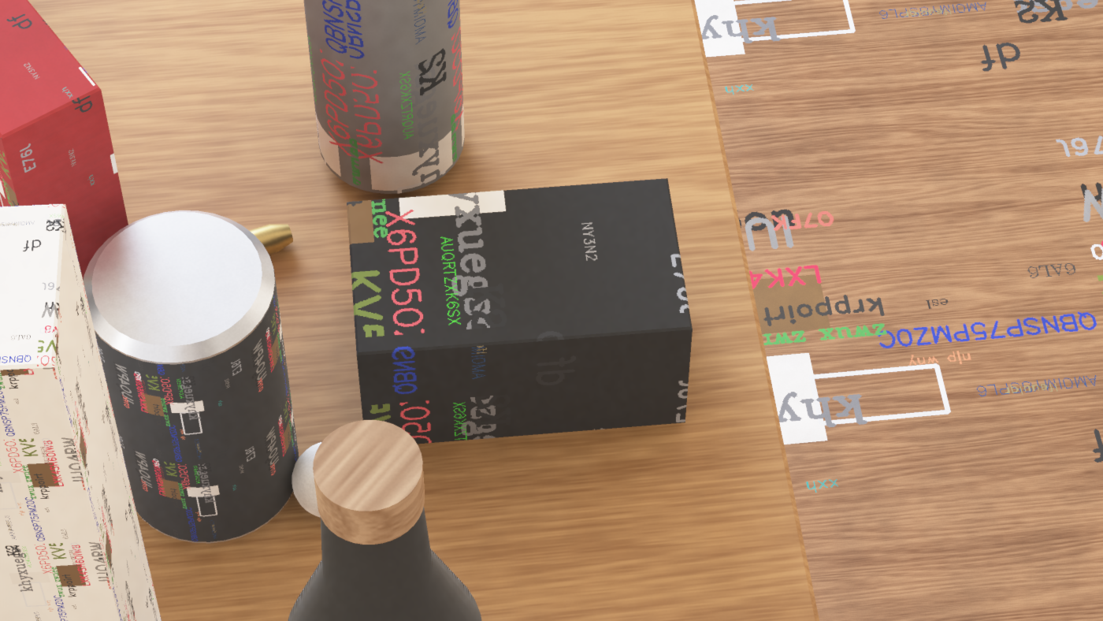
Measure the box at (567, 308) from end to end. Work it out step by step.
Actual size ~ 12.3 cm
Edges: (355, 324), (687, 300)
Apparent size = sqrt((687 - 355)**2 + (324 - 300)**2) = 333 px
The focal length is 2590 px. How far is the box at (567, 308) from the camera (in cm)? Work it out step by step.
Depth = focal length * actual size / apparent size = 2590 * 12.3 / 333 = 95.7 cm
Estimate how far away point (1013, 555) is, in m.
1.842
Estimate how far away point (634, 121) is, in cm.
108.9
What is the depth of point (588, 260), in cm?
96.6
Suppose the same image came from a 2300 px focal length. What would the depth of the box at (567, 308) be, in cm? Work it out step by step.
Depth = focal length * actual size / apparent size = 2300 * 12.3 / 333 = 85.0 cm
